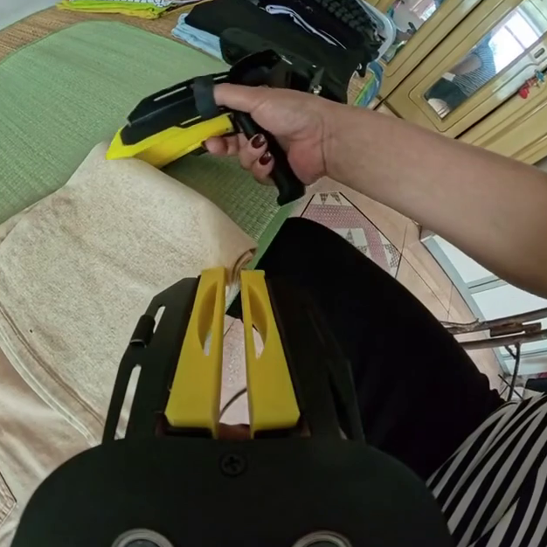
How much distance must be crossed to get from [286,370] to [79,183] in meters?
0.367

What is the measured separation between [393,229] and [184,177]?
164.3 centimetres

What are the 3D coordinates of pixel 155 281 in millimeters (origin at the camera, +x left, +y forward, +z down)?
(138, 269, 9)

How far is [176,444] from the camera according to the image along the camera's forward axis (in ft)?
0.154

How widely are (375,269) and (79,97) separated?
2.088 ft

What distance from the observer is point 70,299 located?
23.4 cm

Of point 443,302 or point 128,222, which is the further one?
point 443,302

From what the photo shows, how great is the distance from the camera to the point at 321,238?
0.387 metres

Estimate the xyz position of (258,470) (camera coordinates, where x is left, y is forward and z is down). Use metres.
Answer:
(0.002, 0.045, 0.044)

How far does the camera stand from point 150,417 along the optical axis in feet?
0.183

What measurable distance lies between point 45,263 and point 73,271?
1.78 inches

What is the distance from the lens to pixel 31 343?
197mm

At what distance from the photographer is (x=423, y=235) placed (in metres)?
1.768

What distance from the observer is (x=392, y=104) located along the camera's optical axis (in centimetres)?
120.1

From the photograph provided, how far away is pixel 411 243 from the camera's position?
1706mm

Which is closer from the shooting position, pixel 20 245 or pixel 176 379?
pixel 176 379

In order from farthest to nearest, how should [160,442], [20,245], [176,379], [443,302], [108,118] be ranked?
[443,302] > [108,118] > [20,245] > [176,379] > [160,442]

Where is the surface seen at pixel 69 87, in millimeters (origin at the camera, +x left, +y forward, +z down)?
(402, 303, -398)

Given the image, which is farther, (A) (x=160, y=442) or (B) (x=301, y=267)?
(B) (x=301, y=267)

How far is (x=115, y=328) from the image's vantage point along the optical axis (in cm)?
24.9

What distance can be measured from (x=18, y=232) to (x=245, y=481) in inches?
15.36

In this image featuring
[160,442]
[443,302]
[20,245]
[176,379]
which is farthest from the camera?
[443,302]

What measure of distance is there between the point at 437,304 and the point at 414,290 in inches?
12.64
